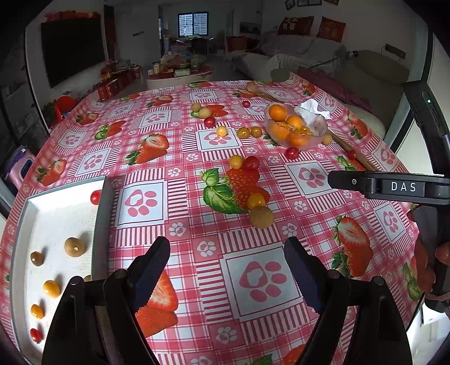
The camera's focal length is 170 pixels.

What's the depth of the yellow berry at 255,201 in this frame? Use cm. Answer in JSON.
{"estimate_cm": 19.7}
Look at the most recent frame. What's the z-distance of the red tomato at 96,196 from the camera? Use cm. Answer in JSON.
{"estimate_cm": 19.1}
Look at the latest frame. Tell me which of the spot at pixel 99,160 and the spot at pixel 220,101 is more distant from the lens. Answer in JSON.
{"estimate": "spot at pixel 220,101"}
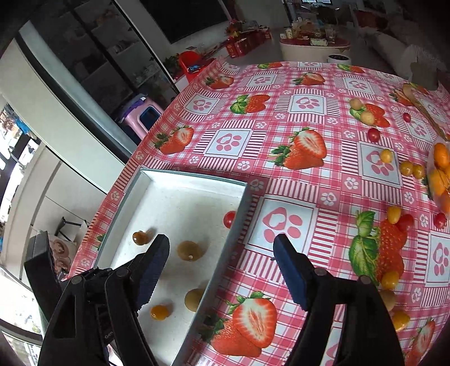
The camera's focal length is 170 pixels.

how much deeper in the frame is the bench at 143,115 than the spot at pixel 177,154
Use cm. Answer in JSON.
{"estimate_cm": 86.2}
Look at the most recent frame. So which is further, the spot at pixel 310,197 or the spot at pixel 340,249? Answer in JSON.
{"estimate": "spot at pixel 310,197"}
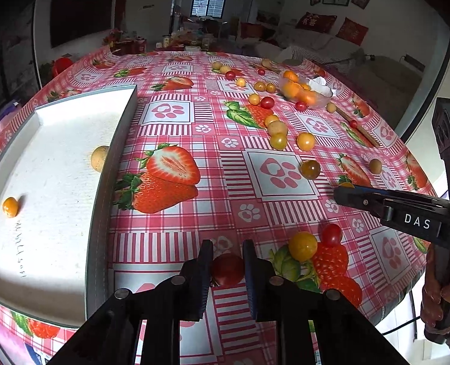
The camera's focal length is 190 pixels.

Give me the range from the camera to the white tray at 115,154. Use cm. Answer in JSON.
{"estimate_cm": 14.9}
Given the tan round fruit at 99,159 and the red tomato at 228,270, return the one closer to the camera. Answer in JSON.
{"estimate": "red tomato"}
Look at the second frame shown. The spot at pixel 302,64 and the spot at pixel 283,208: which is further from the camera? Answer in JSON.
{"estimate": "spot at pixel 302,64"}
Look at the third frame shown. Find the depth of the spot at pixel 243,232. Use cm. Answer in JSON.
{"estimate_cm": 14.3}
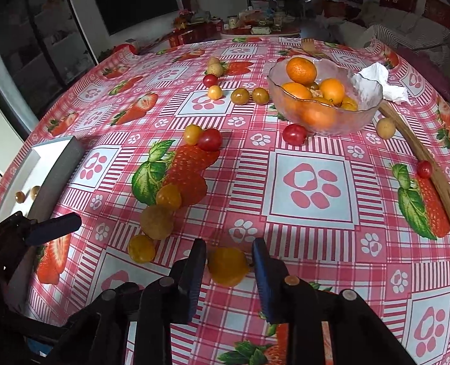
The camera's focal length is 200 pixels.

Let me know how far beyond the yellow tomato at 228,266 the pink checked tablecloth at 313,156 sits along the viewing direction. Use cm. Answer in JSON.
{"estimate_cm": 5.3}
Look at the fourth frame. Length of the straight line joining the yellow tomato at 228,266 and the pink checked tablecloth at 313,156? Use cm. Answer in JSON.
{"estimate_cm": 11.9}
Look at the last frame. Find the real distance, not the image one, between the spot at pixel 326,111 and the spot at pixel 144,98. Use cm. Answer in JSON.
{"estimate_cm": 28.0}
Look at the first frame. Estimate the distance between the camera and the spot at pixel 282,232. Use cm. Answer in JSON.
{"estimate_cm": 19.0}
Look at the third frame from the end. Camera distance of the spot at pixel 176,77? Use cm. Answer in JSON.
{"estimate_cm": 170.6}
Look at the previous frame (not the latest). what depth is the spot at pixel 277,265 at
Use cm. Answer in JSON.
{"estimate_cm": 12.8}
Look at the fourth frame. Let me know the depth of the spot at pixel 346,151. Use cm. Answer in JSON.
{"estimate_cm": 16.1}
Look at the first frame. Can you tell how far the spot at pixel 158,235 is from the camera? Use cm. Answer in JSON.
{"estimate_cm": 18.4}
